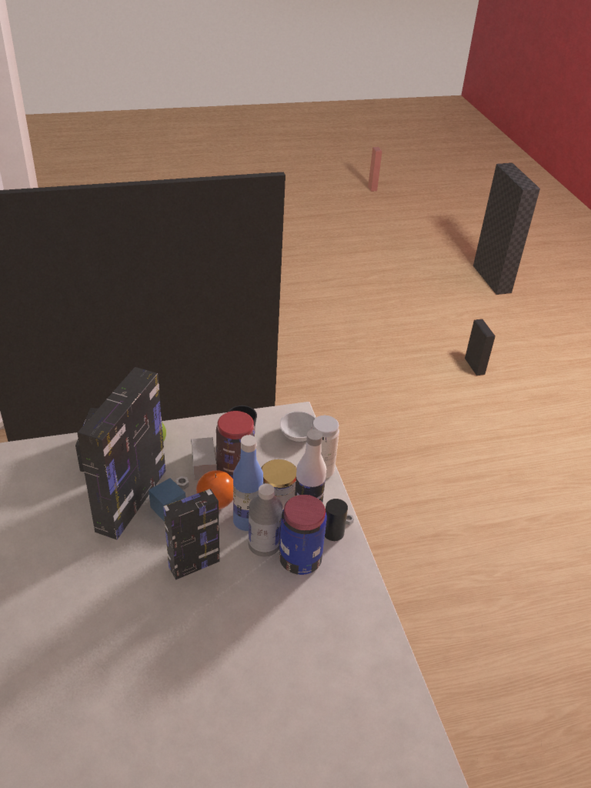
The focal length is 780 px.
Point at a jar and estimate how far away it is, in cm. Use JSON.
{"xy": [231, 439], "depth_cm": 163.6}
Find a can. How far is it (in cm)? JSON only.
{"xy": [280, 475], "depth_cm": 169.6}
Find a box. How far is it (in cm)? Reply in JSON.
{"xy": [123, 452], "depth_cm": 150.2}
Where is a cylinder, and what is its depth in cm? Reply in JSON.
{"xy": [335, 519], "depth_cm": 156.8}
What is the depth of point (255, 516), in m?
1.50
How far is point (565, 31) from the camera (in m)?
4.84
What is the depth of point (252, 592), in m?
1.51
